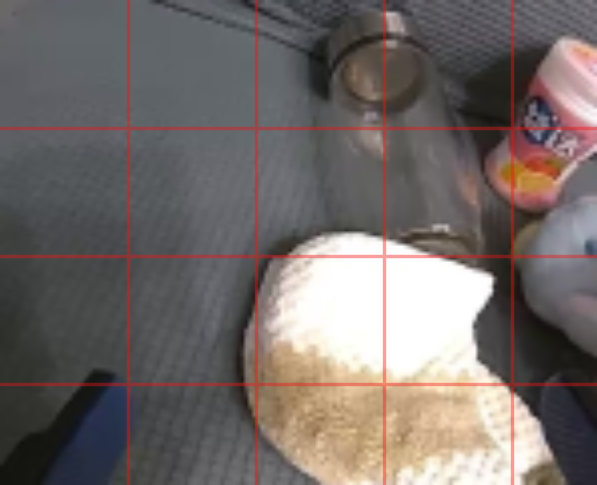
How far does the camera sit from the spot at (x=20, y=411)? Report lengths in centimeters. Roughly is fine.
19 cm
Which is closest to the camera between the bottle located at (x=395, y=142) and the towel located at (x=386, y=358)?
The towel
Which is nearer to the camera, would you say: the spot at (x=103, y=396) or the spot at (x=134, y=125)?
The spot at (x=103, y=396)
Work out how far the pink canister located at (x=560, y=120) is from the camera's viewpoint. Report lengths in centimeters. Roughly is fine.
29 cm
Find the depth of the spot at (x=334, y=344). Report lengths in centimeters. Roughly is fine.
21 cm
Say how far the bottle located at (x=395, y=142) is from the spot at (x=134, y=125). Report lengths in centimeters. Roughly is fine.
14 cm
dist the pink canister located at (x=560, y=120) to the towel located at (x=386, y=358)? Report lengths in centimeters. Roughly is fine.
18 cm
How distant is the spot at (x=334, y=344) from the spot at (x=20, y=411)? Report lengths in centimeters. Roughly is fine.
13 cm
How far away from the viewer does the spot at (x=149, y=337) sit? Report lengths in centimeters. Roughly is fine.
22 cm
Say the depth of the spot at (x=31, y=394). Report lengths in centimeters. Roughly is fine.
19 cm
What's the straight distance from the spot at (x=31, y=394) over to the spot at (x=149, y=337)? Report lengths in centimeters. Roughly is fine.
6 cm
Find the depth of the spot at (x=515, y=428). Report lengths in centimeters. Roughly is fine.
22 cm
